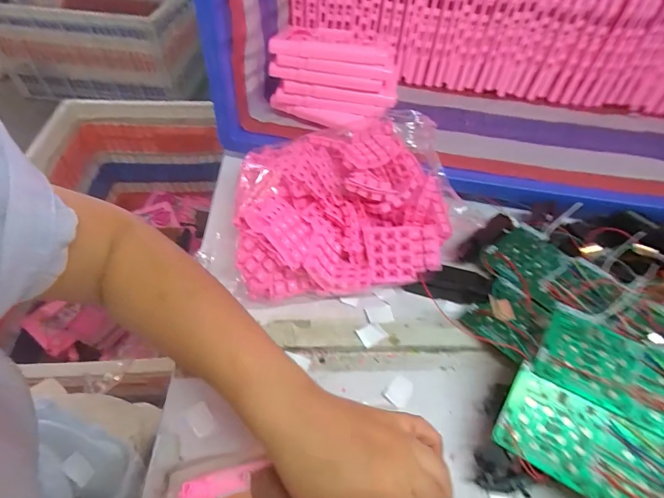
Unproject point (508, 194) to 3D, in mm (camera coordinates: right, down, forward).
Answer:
(245, -76, 508)

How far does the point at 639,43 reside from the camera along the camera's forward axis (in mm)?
577

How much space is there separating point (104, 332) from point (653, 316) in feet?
3.300

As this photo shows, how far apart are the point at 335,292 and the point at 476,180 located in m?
0.268

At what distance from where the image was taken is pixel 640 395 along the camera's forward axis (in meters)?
0.297

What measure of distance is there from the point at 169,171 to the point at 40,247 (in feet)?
3.772

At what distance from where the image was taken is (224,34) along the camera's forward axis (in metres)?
0.452

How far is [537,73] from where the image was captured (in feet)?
2.076

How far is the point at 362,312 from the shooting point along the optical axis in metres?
0.406

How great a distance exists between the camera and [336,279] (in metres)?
0.402

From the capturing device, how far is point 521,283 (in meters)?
0.408

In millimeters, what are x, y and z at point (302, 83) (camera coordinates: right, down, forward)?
(-43, -239, 525)

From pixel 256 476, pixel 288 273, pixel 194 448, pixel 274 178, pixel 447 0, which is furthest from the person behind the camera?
pixel 447 0

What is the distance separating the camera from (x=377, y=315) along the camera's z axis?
1.330ft

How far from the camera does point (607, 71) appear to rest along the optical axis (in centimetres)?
61.3

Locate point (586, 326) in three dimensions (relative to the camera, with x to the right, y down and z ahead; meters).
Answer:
(0.229, 0.070, 0.330)

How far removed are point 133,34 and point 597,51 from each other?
66.16 inches

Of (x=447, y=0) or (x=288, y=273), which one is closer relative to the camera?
(x=288, y=273)

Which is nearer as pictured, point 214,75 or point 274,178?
point 274,178

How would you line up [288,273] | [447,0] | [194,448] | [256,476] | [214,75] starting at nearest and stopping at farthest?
[256,476] → [194,448] → [288,273] → [214,75] → [447,0]

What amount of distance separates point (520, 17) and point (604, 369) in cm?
55.7

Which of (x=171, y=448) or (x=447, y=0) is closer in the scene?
(x=171, y=448)

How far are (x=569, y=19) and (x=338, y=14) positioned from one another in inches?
14.72
